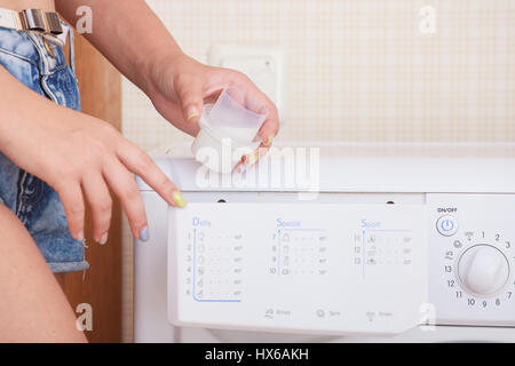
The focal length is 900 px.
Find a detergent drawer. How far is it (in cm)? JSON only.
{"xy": [299, 267], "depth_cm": 65.4}
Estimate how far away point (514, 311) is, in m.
0.688
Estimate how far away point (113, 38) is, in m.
0.780
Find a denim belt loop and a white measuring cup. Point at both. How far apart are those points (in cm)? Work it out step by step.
Denim belt loop: at (71, 47), depth: about 75.3 cm
White measuring cup: at (228, 130), depth: about 66.9 cm
Offset across the image: about 15.4 cm
Depth offset = 75.3 - 66.9 = 8.4 cm
Distance = sqrt(offset across the image^2 + depth offset^2) = sqrt(15.4^2 + 8.4^2) = 17.5 cm
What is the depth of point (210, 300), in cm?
65.8
